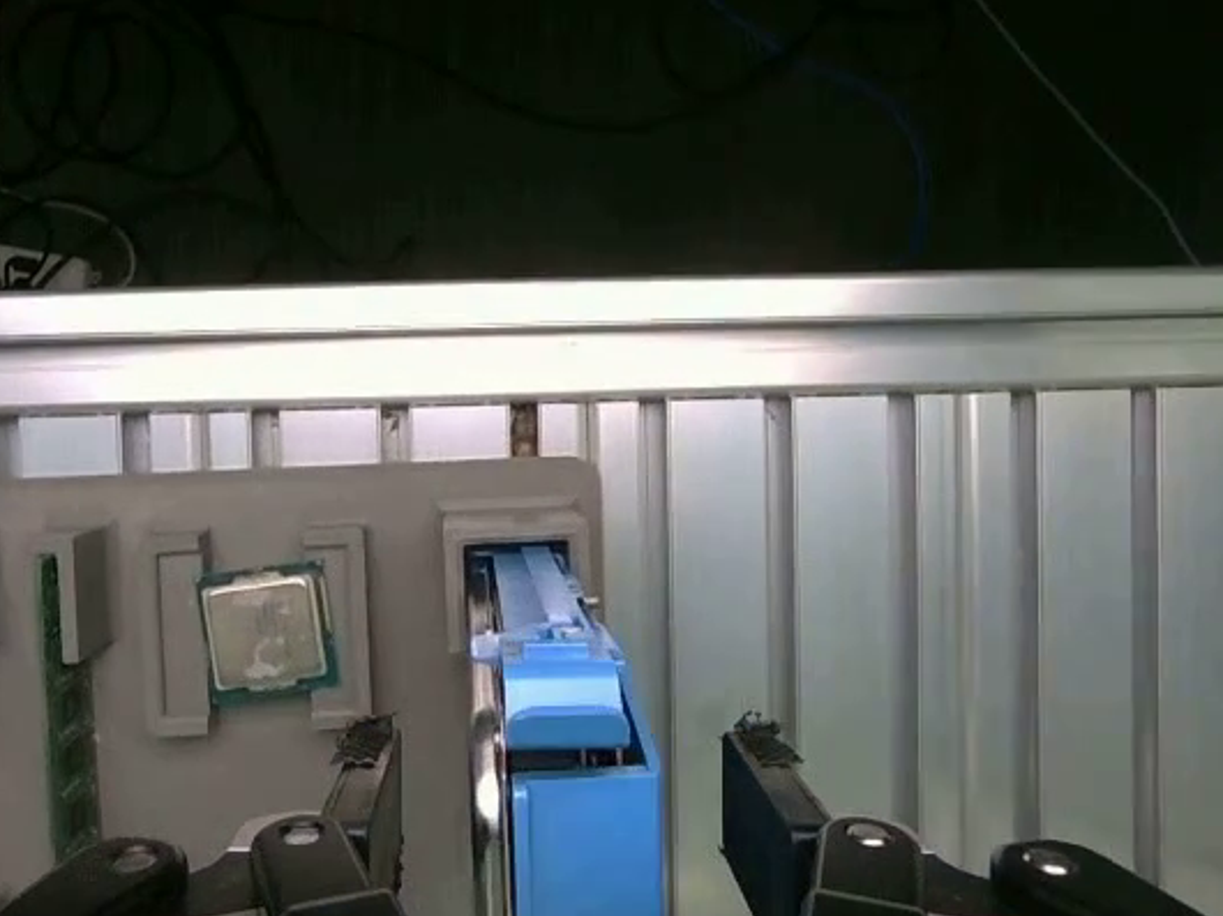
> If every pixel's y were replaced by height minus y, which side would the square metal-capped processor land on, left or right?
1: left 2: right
1
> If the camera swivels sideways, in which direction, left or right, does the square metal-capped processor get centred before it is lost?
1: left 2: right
1
